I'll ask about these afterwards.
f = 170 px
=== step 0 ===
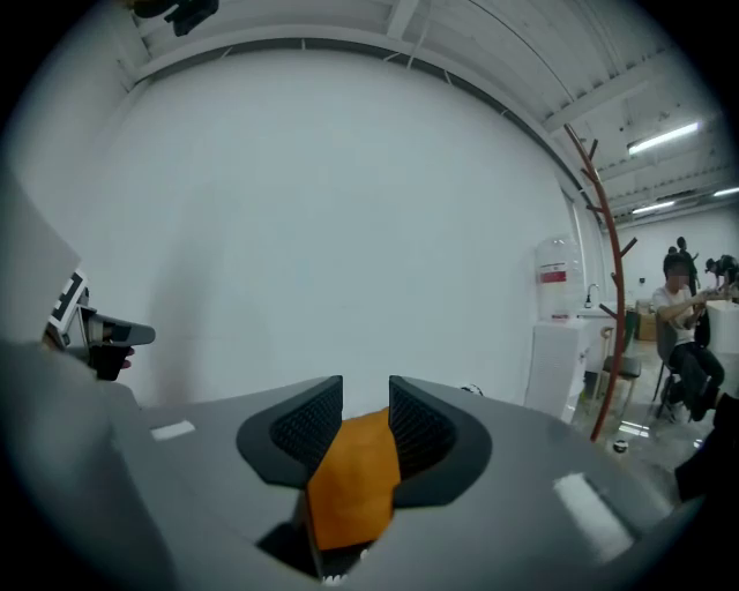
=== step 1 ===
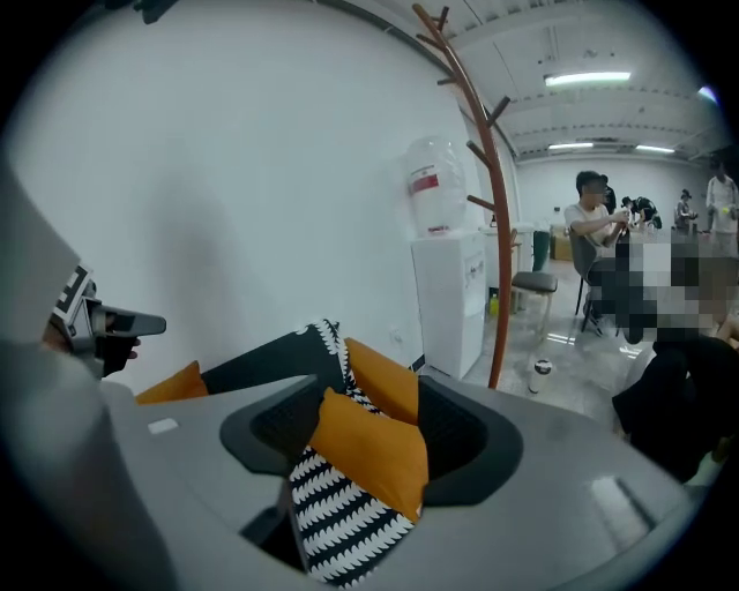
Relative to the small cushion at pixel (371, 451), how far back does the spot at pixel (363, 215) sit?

40.2 cm, approximately.

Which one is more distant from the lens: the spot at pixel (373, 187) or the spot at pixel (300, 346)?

The spot at pixel (373, 187).

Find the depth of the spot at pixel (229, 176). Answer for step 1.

Around 37.9 cm.

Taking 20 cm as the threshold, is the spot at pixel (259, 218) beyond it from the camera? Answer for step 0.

Yes

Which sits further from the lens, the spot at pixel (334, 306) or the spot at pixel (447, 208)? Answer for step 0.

The spot at pixel (447, 208) lies farther out.

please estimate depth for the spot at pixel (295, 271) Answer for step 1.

Around 55.2 cm.

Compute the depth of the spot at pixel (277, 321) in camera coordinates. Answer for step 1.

That's 53.3 cm.

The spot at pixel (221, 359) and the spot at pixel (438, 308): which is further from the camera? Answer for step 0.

The spot at pixel (438, 308) is more distant.

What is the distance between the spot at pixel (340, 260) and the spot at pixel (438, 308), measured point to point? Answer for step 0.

About 37.7 cm apart.

